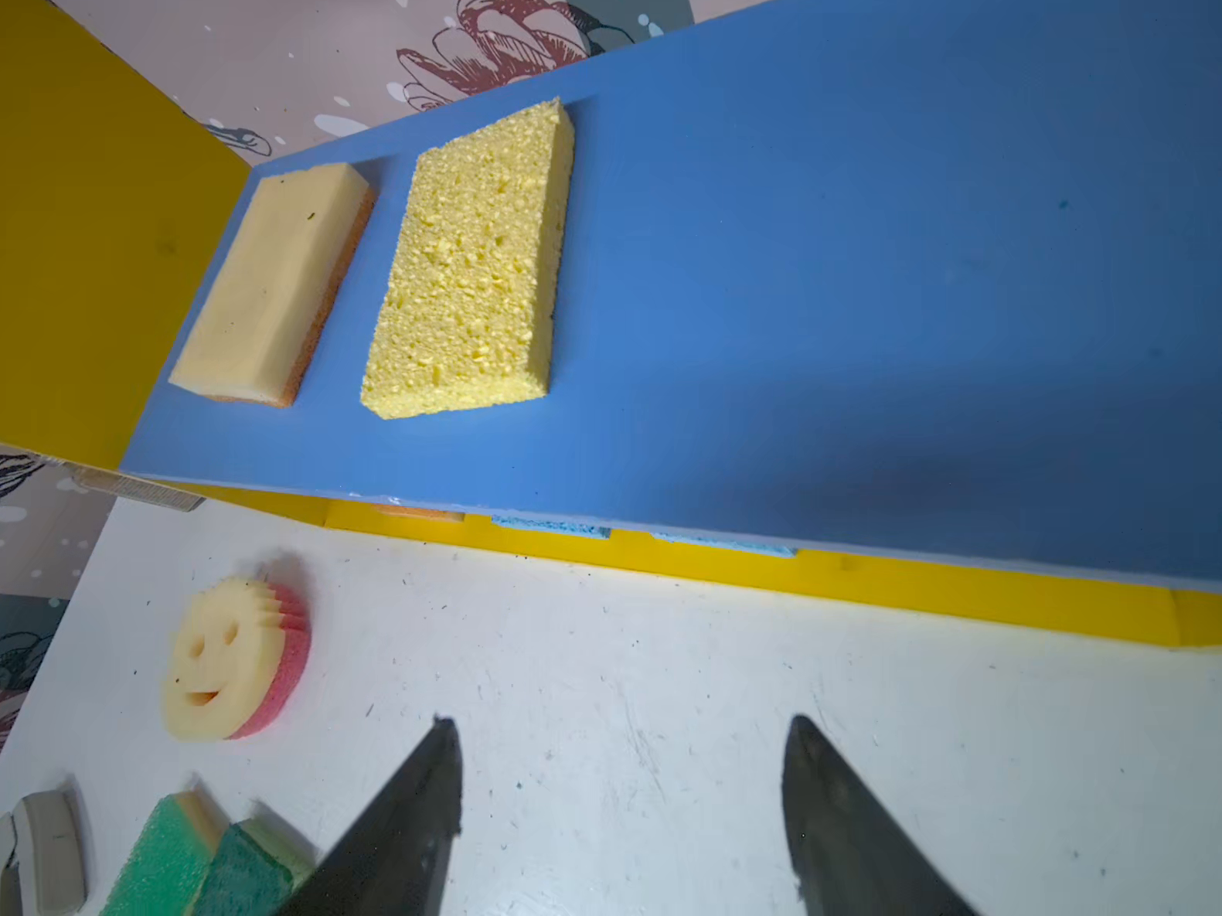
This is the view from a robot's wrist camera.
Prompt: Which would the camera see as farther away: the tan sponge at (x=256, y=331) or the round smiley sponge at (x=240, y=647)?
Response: The round smiley sponge sits farther back.

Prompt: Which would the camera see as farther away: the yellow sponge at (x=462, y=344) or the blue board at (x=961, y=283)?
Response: The yellow sponge sits farther back.

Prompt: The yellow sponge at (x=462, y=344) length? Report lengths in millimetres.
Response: Around 119 millimetres long.

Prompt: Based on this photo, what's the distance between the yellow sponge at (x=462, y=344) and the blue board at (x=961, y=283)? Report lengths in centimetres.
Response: Estimated: 15.7 centimetres.

